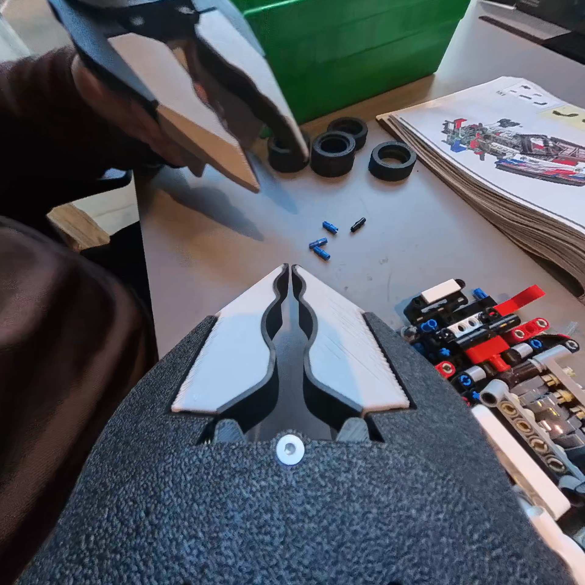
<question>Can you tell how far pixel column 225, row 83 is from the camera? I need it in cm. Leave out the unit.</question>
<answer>15.8</answer>
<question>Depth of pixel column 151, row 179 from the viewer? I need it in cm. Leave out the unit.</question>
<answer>26.5</answer>
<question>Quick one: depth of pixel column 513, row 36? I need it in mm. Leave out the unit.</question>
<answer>368</answer>
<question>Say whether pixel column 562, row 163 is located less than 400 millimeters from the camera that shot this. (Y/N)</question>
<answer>Y</answer>
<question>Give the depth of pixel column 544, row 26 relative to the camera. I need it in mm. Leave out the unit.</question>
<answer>378</answer>
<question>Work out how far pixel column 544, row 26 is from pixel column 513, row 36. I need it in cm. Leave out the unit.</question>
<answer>6.5</answer>
